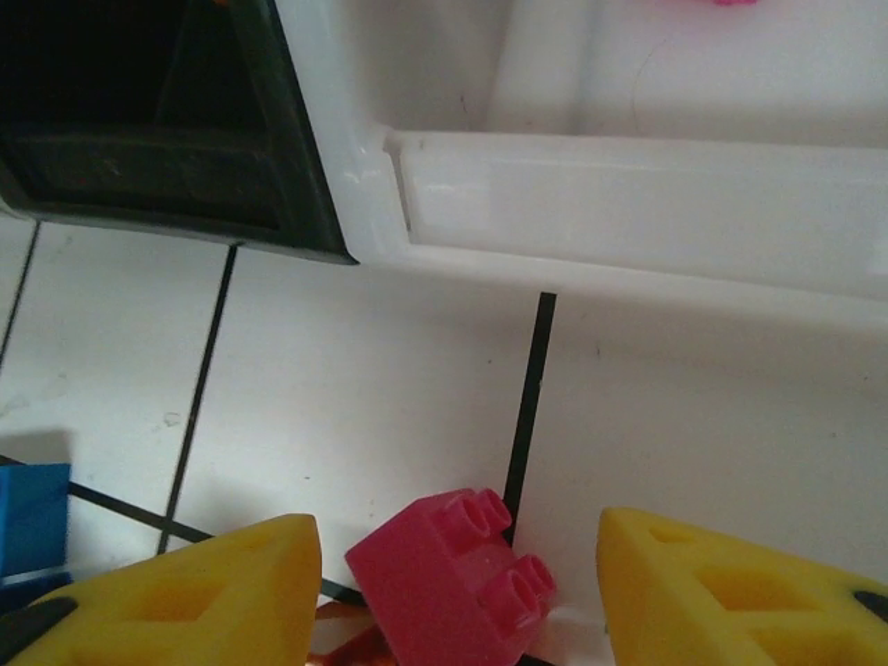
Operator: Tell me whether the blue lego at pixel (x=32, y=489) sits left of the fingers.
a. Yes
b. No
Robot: a. Yes
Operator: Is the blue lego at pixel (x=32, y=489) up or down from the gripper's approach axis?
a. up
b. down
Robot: b. down
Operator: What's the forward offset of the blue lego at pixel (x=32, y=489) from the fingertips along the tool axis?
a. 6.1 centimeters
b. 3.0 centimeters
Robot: a. 6.1 centimeters
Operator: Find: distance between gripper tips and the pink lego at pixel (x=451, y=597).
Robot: 1.1 centimeters.
